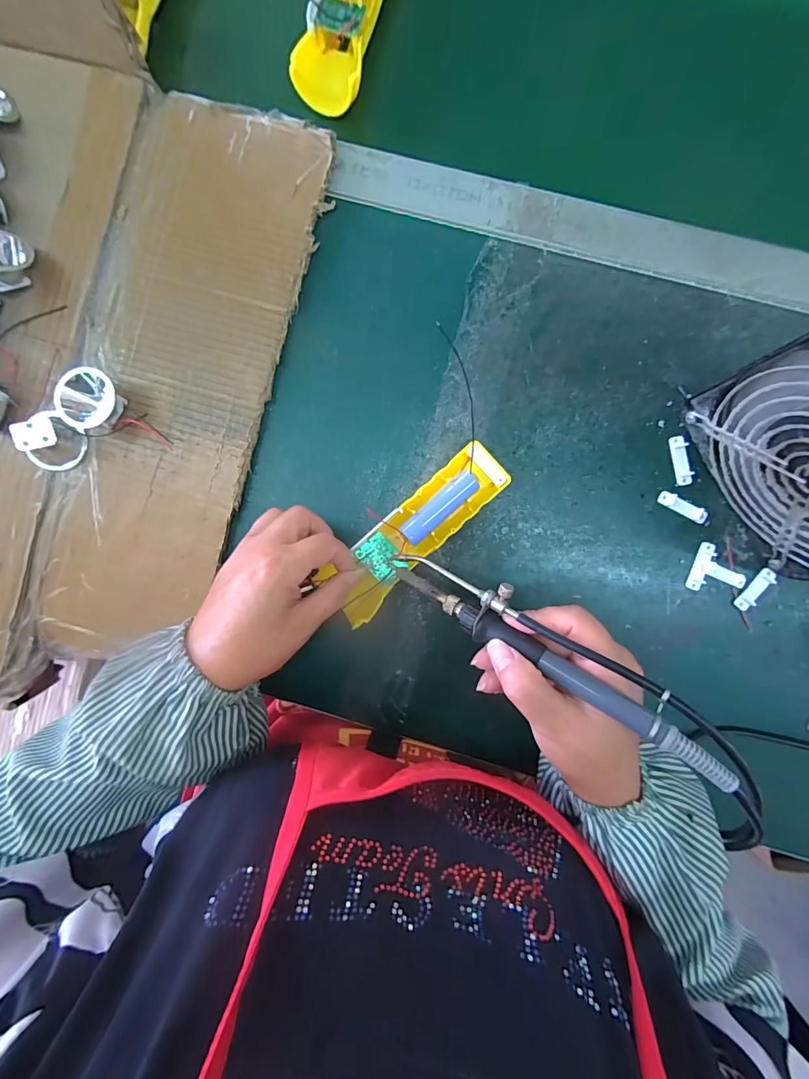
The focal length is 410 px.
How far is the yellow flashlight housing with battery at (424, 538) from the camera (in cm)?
30.4
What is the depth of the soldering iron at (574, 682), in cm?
22.7
